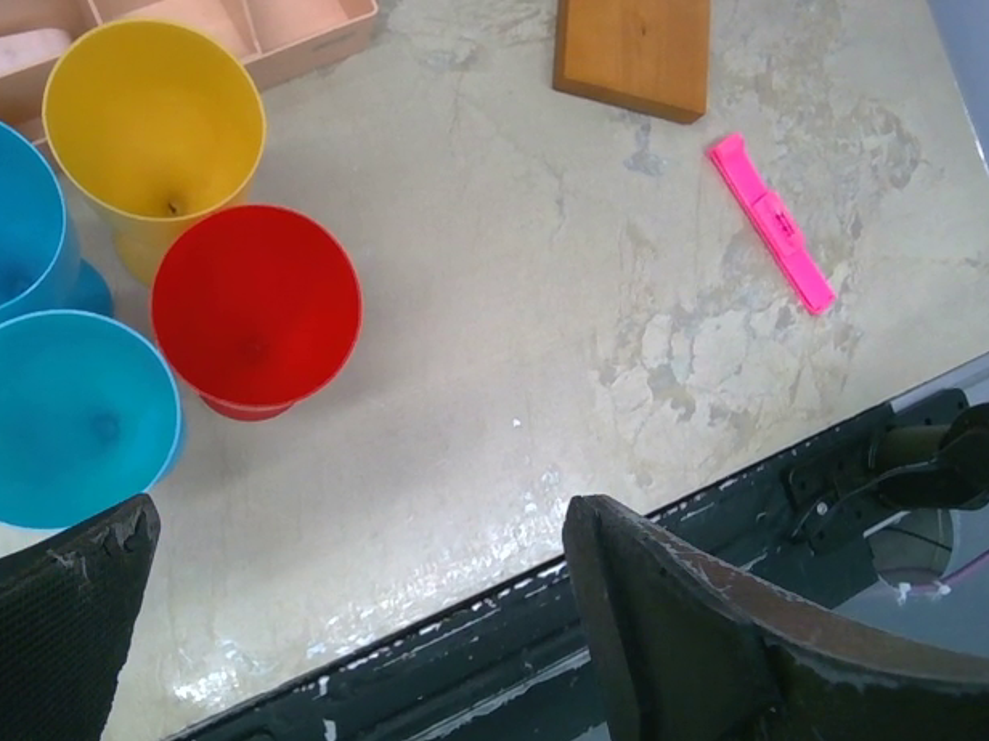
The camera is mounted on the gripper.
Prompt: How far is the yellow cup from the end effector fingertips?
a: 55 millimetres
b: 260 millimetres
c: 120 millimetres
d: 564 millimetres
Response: b

